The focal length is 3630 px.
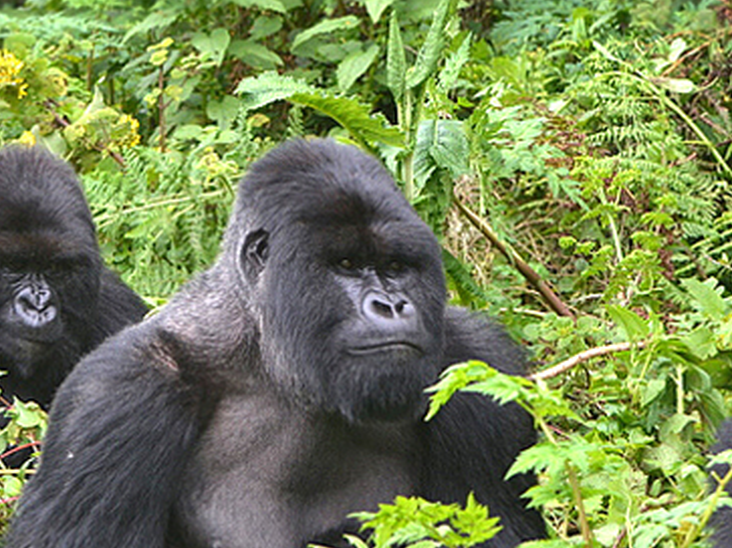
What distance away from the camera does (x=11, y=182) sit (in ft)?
29.6

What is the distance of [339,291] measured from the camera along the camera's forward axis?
6562 millimetres

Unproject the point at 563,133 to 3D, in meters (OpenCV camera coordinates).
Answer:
(0.57, -0.41, 10.54)

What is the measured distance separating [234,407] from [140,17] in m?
5.77

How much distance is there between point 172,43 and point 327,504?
5.42 meters

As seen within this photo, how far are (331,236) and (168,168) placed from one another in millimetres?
3760

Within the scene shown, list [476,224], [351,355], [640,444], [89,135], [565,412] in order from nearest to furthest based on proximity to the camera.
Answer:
[565,412]
[351,355]
[640,444]
[476,224]
[89,135]

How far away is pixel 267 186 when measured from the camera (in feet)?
22.7

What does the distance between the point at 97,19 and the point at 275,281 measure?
20.3ft

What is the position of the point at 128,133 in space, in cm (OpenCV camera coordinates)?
(-74, -44, 1129)

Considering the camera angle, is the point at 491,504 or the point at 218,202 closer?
the point at 491,504

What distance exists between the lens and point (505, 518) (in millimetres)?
6939

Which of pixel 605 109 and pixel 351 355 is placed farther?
pixel 605 109

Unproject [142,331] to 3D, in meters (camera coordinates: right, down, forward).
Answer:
(-0.43, 0.11, 7.04)

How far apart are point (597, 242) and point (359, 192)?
11.6 ft

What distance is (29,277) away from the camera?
8897 mm

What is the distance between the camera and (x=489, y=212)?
9744mm

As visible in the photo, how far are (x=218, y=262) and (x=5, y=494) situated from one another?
0.74 metres

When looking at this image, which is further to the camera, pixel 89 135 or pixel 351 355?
pixel 89 135

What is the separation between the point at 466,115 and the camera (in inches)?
439

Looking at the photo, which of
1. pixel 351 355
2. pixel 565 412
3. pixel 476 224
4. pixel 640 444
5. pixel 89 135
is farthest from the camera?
pixel 89 135

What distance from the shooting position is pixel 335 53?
11903 mm

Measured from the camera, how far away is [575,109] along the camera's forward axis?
36.1ft
